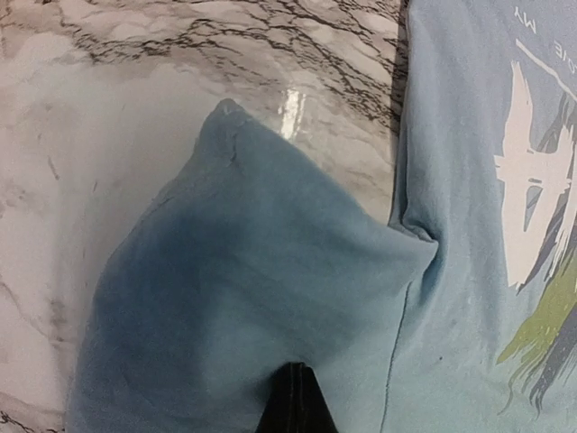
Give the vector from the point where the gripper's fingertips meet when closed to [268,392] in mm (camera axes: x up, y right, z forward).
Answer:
(-6, -10, 2)

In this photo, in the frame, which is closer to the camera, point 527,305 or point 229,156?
point 229,156

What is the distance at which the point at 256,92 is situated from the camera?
0.089m

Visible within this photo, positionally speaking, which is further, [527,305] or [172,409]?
[527,305]

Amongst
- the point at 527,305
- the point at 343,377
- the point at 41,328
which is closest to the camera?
the point at 41,328

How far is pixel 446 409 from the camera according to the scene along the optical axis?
12.2 cm

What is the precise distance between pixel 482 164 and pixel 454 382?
0.346 ft

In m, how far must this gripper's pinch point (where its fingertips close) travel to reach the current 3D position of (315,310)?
0.025

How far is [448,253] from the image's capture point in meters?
0.112

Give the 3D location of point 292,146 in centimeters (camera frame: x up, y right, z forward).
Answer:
(2.3, -0.1, 9.0)

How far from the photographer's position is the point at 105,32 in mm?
75

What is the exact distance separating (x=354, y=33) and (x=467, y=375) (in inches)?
6.48

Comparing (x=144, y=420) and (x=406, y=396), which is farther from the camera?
(x=406, y=396)

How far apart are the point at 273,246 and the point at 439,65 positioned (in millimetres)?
100

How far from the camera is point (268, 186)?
0.088 meters

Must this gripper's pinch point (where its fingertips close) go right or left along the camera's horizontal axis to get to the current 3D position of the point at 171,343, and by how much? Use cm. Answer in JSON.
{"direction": "left", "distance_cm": 4.0}

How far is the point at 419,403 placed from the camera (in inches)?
4.76

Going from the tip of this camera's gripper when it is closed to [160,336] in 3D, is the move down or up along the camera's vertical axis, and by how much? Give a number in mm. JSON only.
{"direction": "up", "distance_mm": 17}

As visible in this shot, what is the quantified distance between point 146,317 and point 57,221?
0.042m

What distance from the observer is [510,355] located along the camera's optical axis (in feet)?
0.434

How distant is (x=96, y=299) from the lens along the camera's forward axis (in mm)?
79

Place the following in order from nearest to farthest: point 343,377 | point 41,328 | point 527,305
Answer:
point 41,328 < point 343,377 < point 527,305

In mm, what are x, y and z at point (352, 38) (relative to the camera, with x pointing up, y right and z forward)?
(67, 21, 96)

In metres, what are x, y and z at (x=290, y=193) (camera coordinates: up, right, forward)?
(0.009, -0.001, 0.091)

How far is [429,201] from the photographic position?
102mm

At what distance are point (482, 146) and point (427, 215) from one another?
0.159ft

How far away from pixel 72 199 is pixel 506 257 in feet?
0.589
